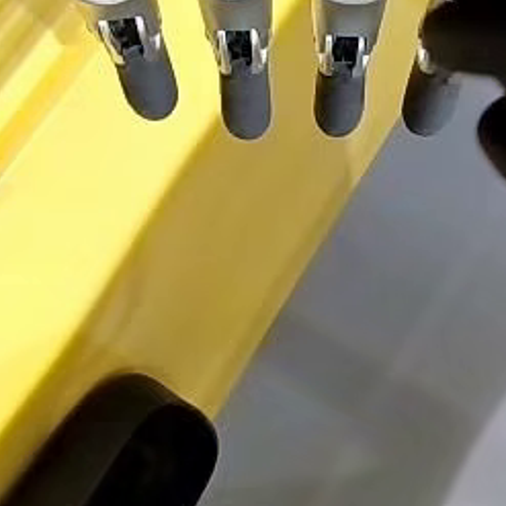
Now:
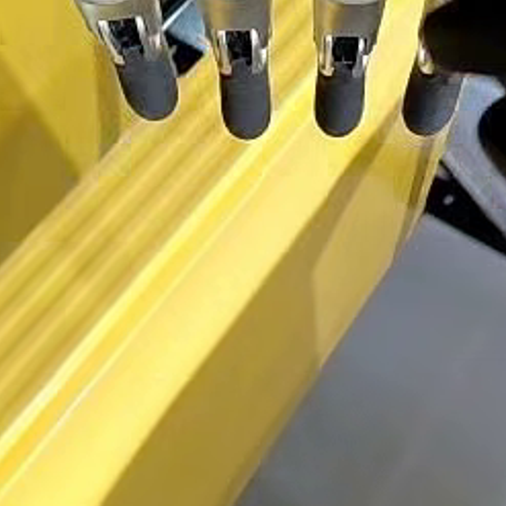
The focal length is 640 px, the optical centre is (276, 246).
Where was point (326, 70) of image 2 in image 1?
on the gripper
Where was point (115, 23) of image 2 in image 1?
on the gripper
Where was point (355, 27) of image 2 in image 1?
on the gripper
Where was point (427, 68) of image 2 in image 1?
on the gripper
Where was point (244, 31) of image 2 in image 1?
on the gripper
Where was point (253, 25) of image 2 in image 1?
on the gripper
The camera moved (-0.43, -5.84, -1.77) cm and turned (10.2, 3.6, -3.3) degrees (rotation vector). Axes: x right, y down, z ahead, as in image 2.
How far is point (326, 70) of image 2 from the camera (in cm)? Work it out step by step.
Same point in image 1: it moves with the camera, so can't triangulate
Depth by eye ≈ 16.8 cm
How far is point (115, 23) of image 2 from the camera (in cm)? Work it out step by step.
Same point in image 1: it moves with the camera, so can't triangulate
Depth by eye ≈ 13.7 cm
